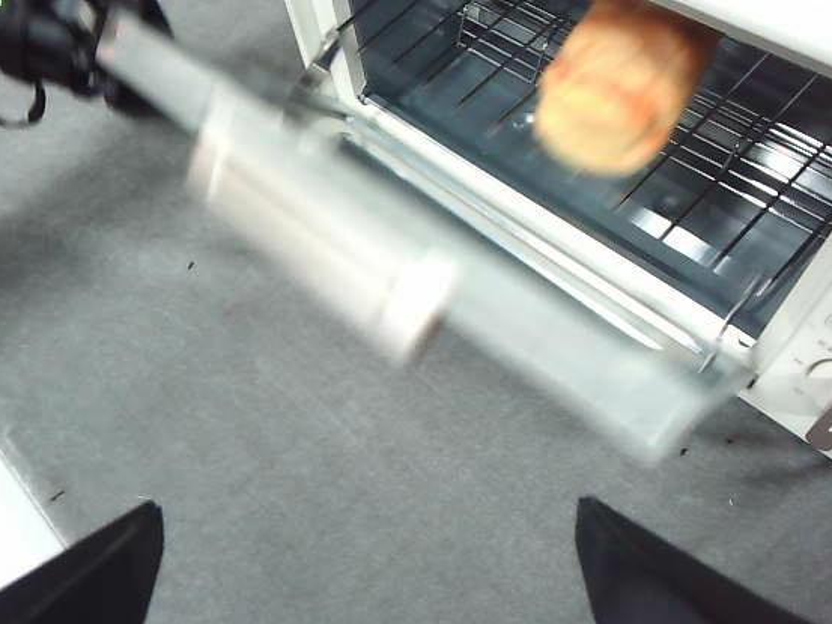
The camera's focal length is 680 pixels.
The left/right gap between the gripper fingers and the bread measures 3.9 inches to the right.
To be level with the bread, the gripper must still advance 7.4 inches.
